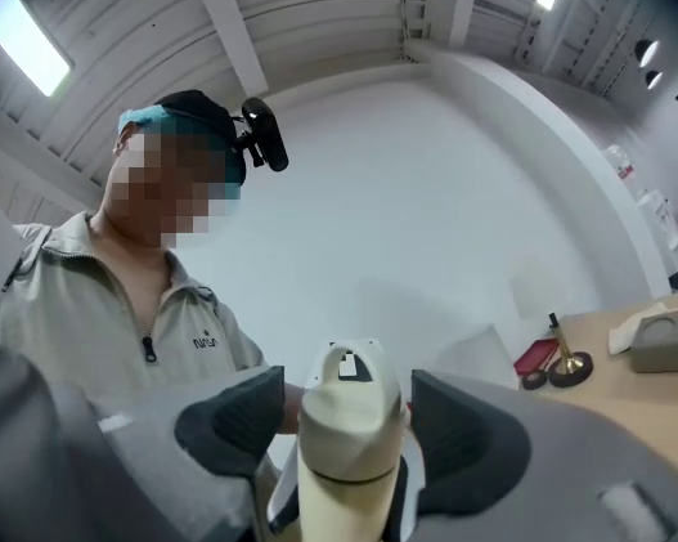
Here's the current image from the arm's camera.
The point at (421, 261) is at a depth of 666 millimeters.
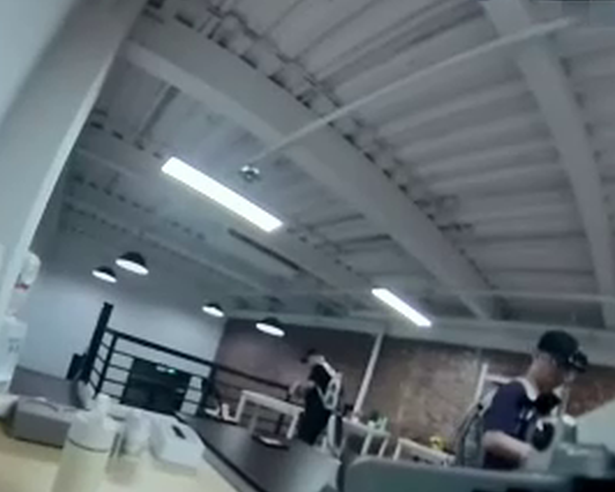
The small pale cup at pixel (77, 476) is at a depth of 280 millimeters.
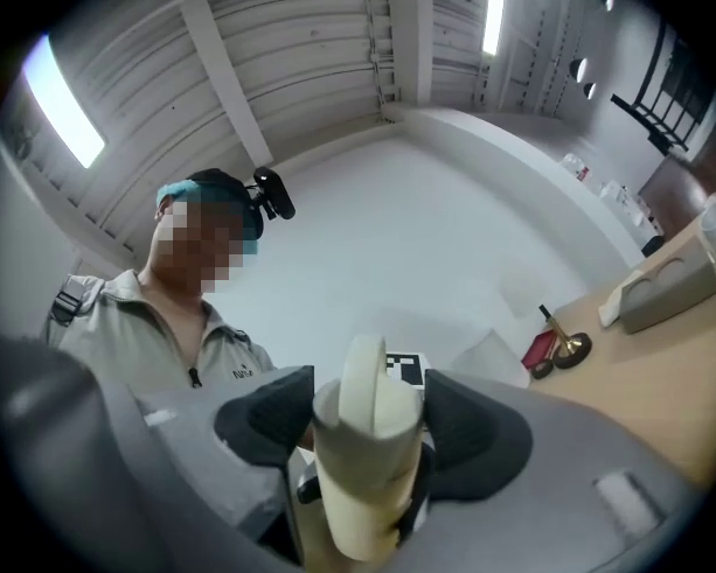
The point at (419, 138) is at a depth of 1206 millimeters.
